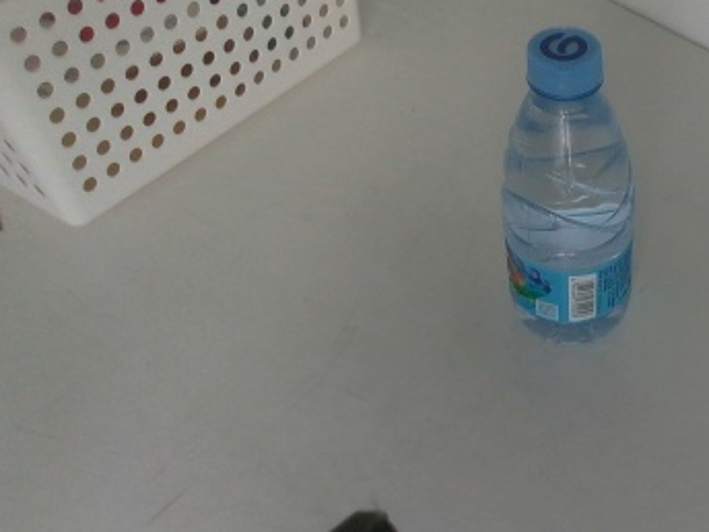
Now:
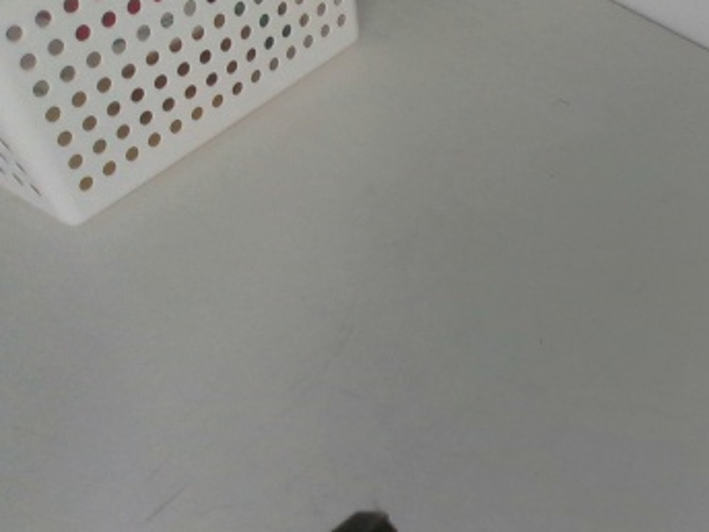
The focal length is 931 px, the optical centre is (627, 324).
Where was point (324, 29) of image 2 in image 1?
[327, 31]
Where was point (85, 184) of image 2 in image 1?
[89, 185]
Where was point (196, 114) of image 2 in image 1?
[199, 115]
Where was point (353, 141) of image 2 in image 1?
[355, 142]
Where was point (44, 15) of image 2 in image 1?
[48, 17]
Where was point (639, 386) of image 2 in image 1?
[641, 386]
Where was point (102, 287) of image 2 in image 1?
[105, 288]
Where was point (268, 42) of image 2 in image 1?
[271, 43]
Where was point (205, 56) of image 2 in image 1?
[208, 58]
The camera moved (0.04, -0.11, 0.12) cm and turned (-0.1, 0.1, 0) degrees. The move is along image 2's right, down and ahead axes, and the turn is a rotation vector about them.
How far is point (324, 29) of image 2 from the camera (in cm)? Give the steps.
In image 1: (327, 31)
Lens distortion: small
With the camera's turn undone = (327, 31) rotated by (0.1, -0.1, 0) degrees = (325, 29)
Shift in x = 325 − 324 = 1 px, too small to triangulate
Depth by eye ≈ 62.4 cm
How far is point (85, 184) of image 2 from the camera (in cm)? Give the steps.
In image 1: (89, 185)
Lens distortion: small
With the camera's turn undone = (89, 185) rotated by (0.1, -0.1, 0) degrees = (87, 183)
Shift in x = 87 − 85 = 2 px, too small to triangulate
Depth by eye ≈ 52.2 cm
